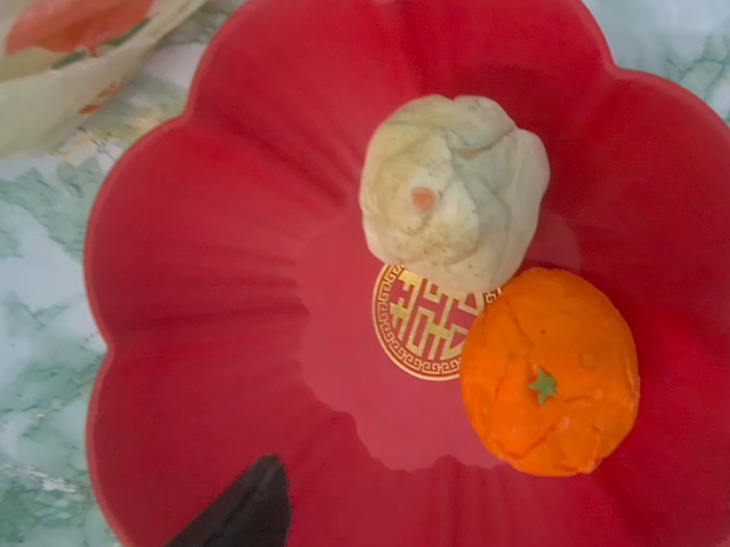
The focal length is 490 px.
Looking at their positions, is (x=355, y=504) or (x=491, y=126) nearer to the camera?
(x=491, y=126)

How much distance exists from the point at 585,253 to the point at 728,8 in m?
0.119

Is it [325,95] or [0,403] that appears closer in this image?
[325,95]

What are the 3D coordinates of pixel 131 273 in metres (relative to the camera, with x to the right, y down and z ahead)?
(-0.085, -0.002, 0.223)

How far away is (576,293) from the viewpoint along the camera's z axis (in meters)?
0.160

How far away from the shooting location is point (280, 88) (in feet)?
0.686

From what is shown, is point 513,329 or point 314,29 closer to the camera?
point 513,329

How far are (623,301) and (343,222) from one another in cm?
12.9

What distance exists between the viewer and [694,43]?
0.562 feet

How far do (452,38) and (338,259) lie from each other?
0.350 feet

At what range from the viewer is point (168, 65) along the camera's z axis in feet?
0.877

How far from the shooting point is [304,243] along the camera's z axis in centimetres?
24.0

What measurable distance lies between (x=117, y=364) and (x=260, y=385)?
2.05 inches

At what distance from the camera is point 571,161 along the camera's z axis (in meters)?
0.182

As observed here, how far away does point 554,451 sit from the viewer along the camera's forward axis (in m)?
0.156

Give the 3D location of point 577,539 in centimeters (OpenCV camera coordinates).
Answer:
(7.8, 9.2, 17.8)

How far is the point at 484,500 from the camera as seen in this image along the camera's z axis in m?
0.210
